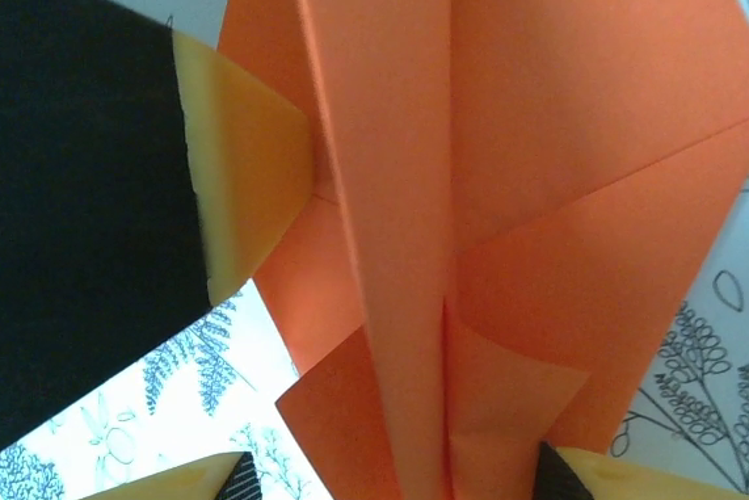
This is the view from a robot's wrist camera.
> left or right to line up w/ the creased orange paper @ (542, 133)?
Right for the creased orange paper @ (542, 133).
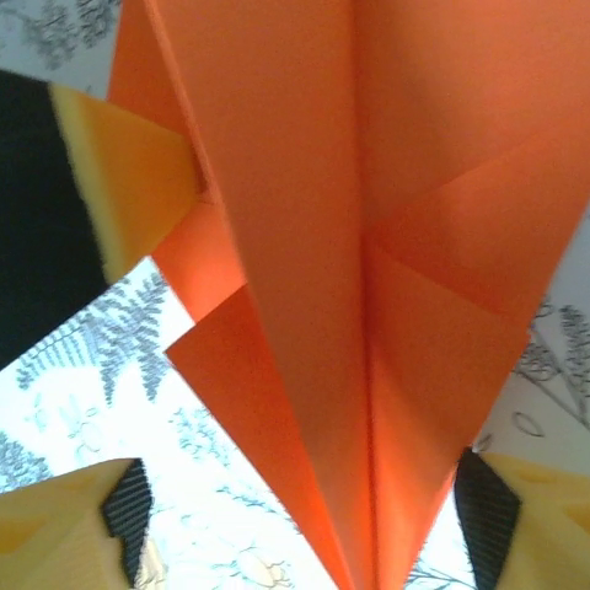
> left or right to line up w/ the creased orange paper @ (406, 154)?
Right for the creased orange paper @ (406, 154).
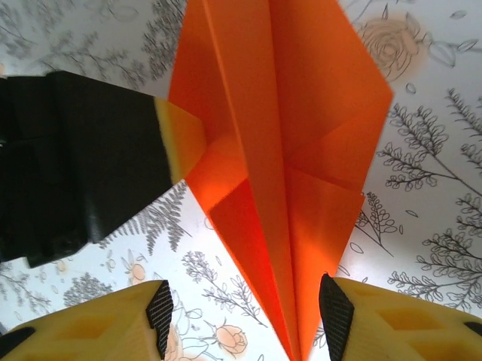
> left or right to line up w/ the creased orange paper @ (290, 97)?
Right for the creased orange paper @ (290, 97).
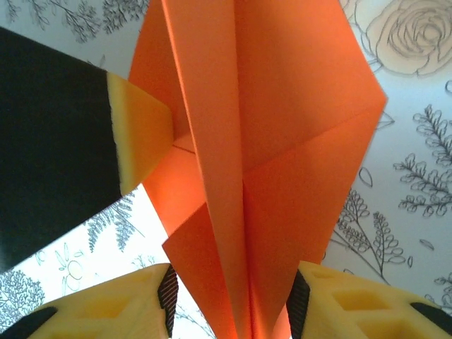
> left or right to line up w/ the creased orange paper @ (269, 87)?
Right for the creased orange paper @ (269, 87).
